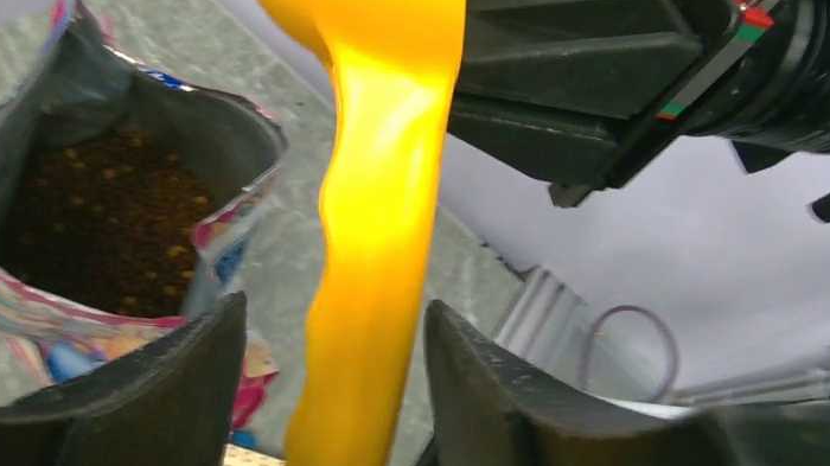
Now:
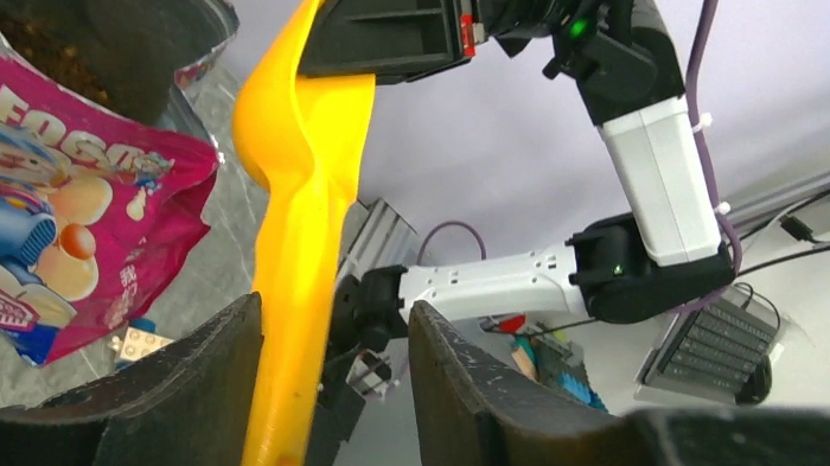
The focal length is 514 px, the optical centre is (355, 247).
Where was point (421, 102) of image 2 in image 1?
hidden
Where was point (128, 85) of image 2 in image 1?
[224, 190]
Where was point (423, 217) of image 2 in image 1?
[599, 295]
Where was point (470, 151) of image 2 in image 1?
[656, 216]
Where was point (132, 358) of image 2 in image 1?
out of view
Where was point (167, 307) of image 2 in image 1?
[275, 413]
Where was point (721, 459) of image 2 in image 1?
on the gripper
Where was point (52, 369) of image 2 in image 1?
out of view
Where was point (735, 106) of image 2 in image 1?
out of view
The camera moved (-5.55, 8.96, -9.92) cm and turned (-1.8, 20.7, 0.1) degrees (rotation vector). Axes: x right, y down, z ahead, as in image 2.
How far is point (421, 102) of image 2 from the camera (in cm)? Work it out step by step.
Same point in image 1: hidden, so can't triangulate
Estimated depth ≈ 76.1 cm
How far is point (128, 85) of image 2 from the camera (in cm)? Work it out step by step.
Same point in image 1: (224, 190)
Lens distortion: small
Corrected for the turn = (224, 190) rotated by (1.8, -20.7, -0.1) degrees = (-6, 162)
Shift in x = -6 - 128 = -134 px
Pixels from centre = -6 - 355 = -361 px
Depth = (focal length · move right - pixels from centre · move ahead) / shift = (514 · (-5.55) - (-361) · (-9.92)) / (-134) = (-2852.7 - 3581.12) / (-134) = -6433.82 / (-134) = 48.0 cm
